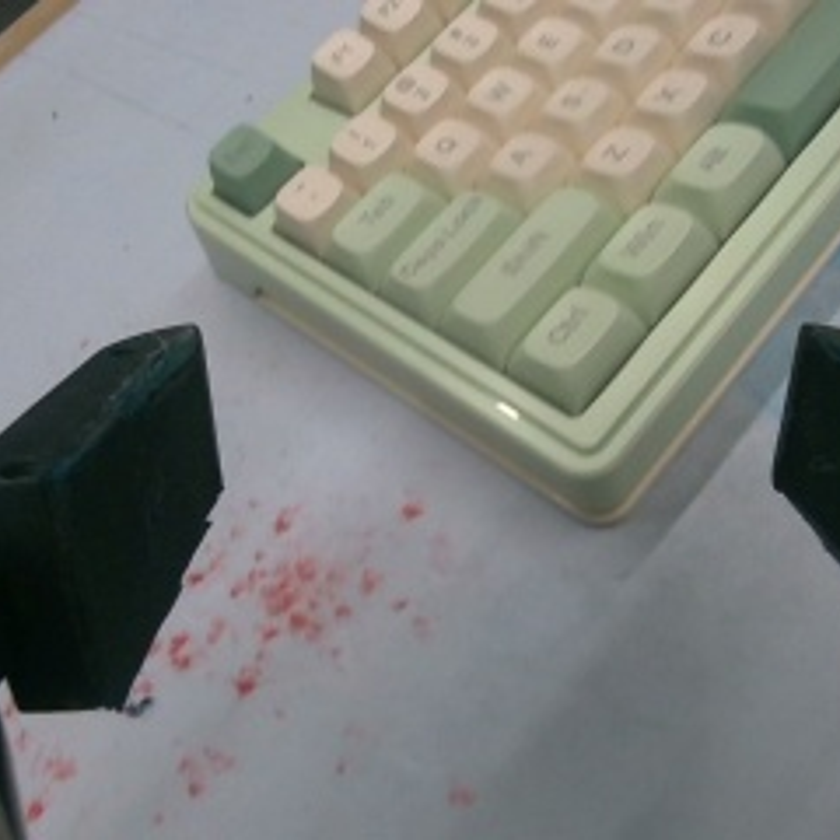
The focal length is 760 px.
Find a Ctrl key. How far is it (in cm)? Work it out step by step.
Position in the image: (575, 351)
Edges: (540, 394), (611, 303)
Span in pixels = √((611 − 540)² + (394 − 303)²) = 115 px
Actual span ≈ 2.1 cm
Distance from the camera = focal length × actual span ÷ span in pixels = 760 × 2.1 ÷ 115 = 13.9 cm
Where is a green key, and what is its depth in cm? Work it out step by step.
Position in the image: (253, 166)
Edges: (222, 196), (271, 141)
Span in pixels = √((271 − 222)² + (196 − 141)²) = 74 px
Actual span ≈ 1.8 cm
Distance from the camera = focal length × actual span ÷ span in pixels = 760 × 1.8 ÷ 74 = 18.5 cm
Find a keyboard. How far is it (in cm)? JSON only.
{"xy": [537, 204], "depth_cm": 16.4}
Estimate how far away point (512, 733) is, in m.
0.137
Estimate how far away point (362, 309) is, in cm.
16.7
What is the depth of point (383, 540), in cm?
16.6
